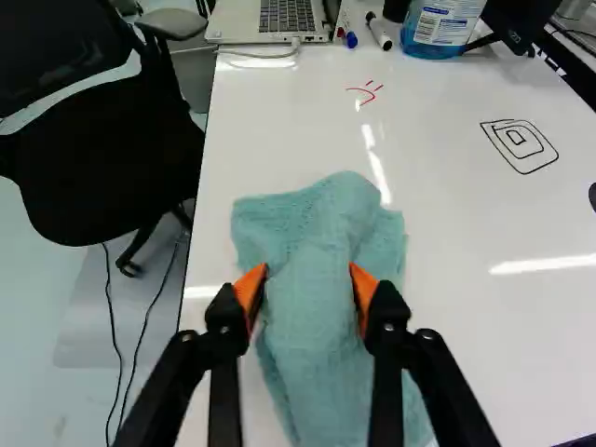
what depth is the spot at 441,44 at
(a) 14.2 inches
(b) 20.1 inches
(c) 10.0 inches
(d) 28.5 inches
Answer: (a) 14.2 inches
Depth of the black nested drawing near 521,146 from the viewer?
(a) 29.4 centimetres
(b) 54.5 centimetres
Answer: (a) 29.4 centimetres
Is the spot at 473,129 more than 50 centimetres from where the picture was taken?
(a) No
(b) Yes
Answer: (a) No
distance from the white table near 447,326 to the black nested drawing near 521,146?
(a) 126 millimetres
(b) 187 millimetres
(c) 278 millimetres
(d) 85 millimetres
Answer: (c) 278 millimetres
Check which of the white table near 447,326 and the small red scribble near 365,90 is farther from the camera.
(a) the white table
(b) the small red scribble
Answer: (b) the small red scribble
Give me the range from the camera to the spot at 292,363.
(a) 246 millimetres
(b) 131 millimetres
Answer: (b) 131 millimetres
